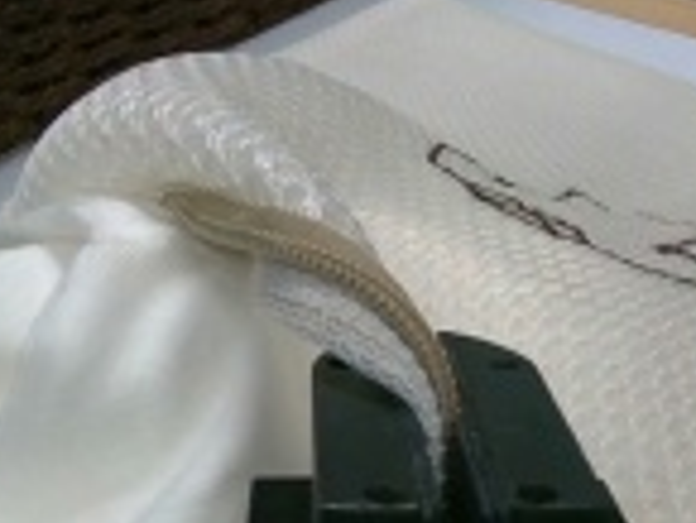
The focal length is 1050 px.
1. Say the depth of the spot at (160,511).
11.7 cm
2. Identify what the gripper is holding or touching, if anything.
the zippered edge of white fabric
3. distance the spot at (650,386) and the spot located at (26,429)
13.8 cm
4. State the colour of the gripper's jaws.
The jaws are a very dark greenish black.
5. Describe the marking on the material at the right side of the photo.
a dark, sketchy line drawing
